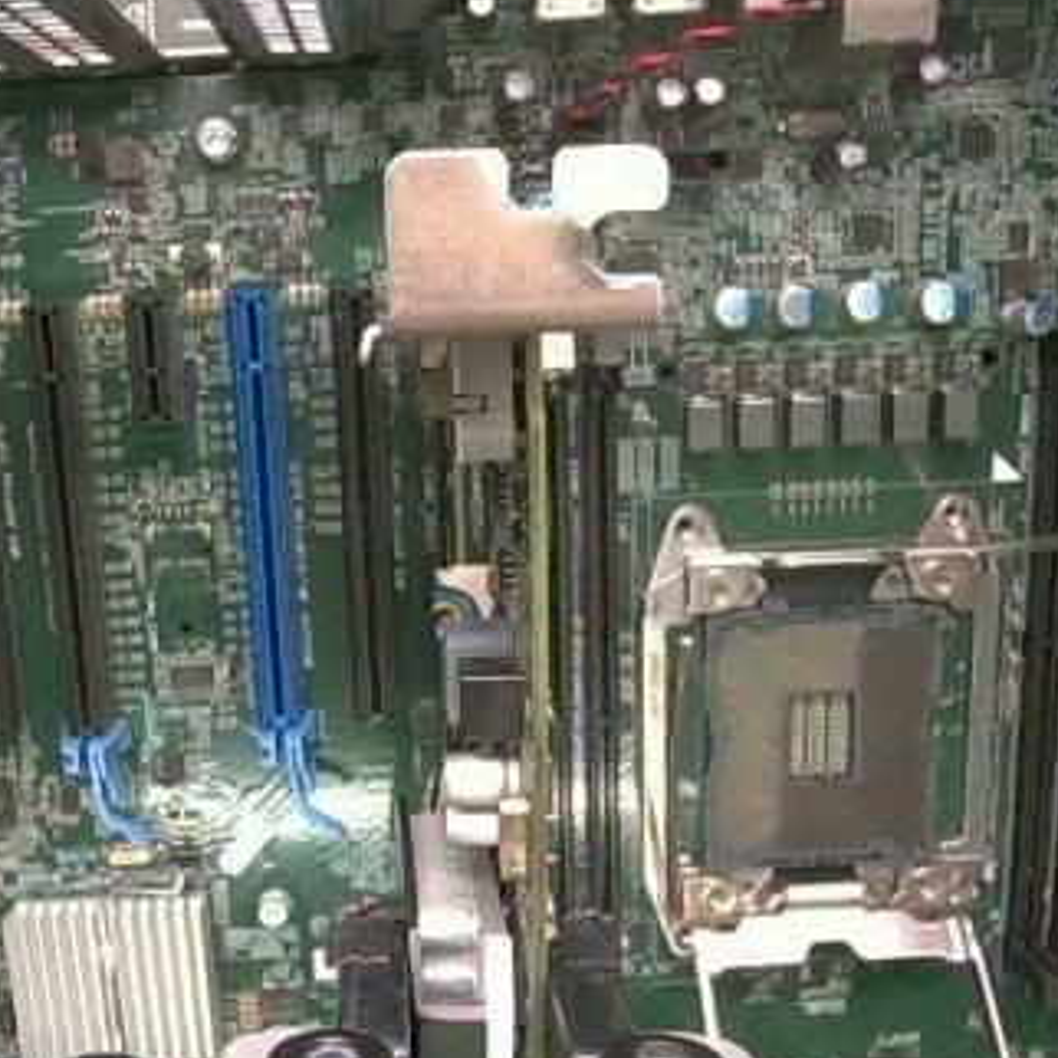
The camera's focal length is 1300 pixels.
Please check if the CPU socket located at column 806, row 737's width goes beyond 5 centimetres. Reply YES or NO.
YES
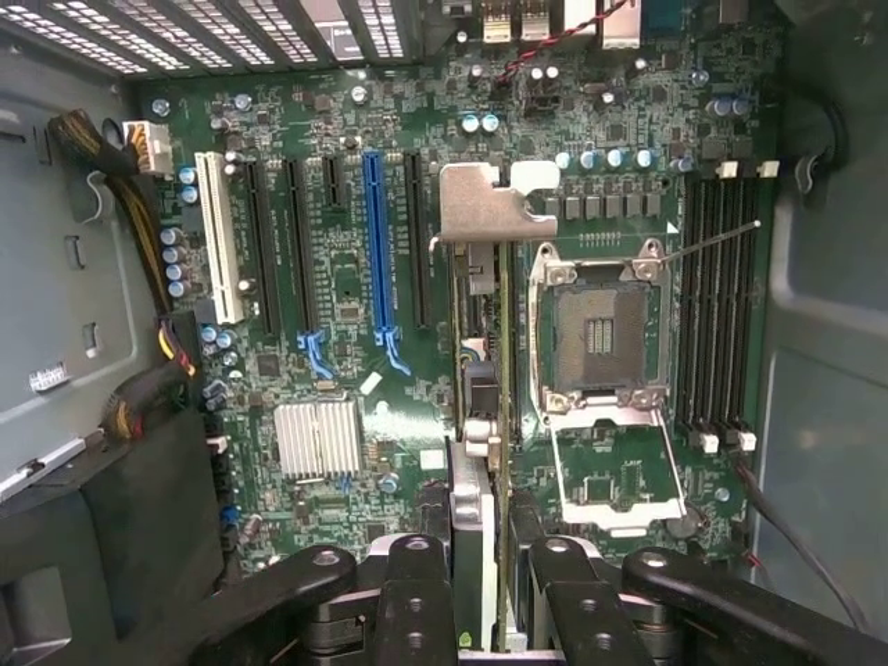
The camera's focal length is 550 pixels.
Please check if the small heatsink located at column 317, row 437's width goes beyond 3.5 centimetres. Reply YES or NO.
YES
